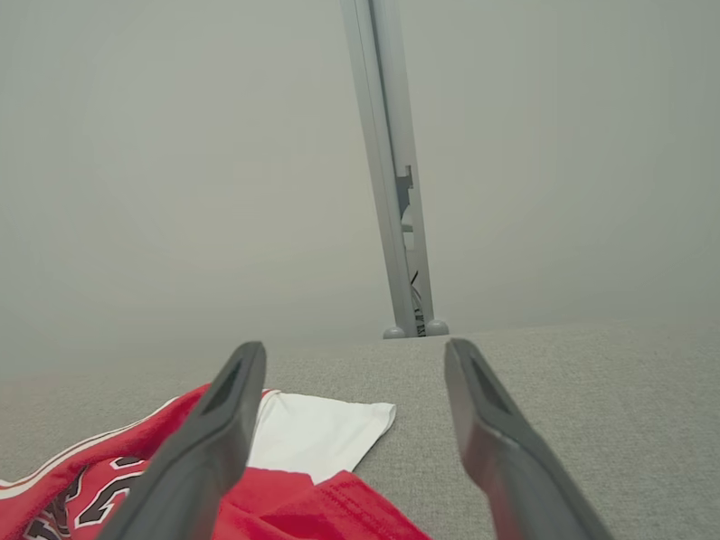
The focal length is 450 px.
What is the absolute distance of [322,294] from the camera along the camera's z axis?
74.9 cm

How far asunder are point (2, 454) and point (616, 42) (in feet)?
2.665

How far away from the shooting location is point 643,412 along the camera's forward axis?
0.940 ft

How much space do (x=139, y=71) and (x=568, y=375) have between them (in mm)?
708

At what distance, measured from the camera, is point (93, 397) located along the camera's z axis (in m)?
0.441

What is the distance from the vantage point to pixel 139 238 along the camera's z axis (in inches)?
30.07

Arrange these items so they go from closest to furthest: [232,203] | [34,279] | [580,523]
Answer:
[580,523] < [232,203] < [34,279]

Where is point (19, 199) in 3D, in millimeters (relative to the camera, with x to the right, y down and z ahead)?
(-599, -124, 771)

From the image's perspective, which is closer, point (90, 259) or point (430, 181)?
point (430, 181)

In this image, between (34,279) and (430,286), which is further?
(34,279)

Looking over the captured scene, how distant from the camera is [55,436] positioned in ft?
1.223

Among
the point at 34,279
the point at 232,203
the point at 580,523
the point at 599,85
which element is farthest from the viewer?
the point at 34,279

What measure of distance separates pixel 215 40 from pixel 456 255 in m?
0.471

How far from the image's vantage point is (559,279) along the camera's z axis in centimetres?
69.4

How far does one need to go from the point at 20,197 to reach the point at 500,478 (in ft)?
3.107

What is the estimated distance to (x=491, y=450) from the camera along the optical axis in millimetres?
77

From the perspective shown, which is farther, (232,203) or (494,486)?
(232,203)

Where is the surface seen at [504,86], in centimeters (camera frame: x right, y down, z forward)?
(19.4, -24.7, 62.8)

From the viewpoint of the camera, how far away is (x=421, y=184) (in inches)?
26.97

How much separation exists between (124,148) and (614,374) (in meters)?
0.742

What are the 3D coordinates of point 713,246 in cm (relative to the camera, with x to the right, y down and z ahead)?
(50.6, -3.3, 64.4)

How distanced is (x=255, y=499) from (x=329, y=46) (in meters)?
0.595

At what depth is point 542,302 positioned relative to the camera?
0.710m
